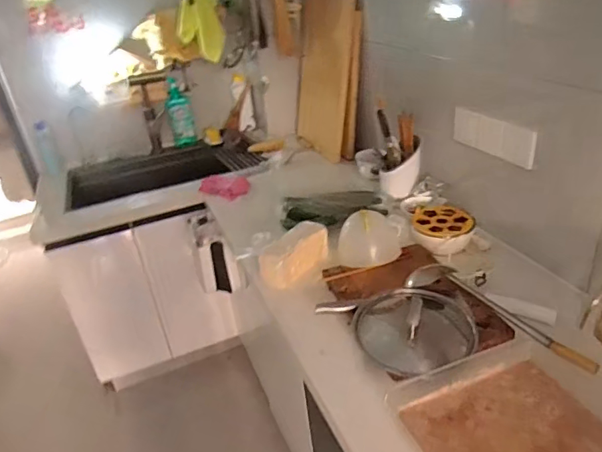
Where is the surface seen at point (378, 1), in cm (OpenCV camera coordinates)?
(33.0, -95.9, 208.7)

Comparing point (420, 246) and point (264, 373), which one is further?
point (264, 373)

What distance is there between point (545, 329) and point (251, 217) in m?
1.03

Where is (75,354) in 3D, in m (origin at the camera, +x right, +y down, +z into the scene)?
(-0.884, 0.503, 1.900)

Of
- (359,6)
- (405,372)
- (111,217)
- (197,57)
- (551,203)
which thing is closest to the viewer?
(405,372)

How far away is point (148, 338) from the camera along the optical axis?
77.28 inches

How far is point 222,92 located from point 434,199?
109.4 centimetres

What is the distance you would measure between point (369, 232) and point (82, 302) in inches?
48.10

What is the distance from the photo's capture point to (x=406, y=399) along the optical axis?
2.625 ft

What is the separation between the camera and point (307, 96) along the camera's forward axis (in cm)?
198.1

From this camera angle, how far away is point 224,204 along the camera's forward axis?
5.111ft

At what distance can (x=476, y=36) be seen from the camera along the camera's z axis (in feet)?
7.20

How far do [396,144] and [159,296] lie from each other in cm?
113.2

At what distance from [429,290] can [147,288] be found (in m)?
1.26

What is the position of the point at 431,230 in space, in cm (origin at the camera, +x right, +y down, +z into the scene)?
(31.8, 1.0, 119.2)

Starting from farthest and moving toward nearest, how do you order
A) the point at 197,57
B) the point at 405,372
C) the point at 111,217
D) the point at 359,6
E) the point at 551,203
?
the point at 197,57 > the point at 111,217 > the point at 359,6 > the point at 551,203 > the point at 405,372

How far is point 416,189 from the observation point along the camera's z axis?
1377 millimetres

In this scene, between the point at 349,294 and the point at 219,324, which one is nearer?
the point at 349,294

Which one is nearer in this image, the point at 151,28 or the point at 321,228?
the point at 321,228

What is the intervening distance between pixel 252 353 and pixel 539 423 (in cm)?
131.7

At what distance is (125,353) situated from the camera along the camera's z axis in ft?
6.34

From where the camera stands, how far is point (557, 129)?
1004 mm

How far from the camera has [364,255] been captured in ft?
3.77
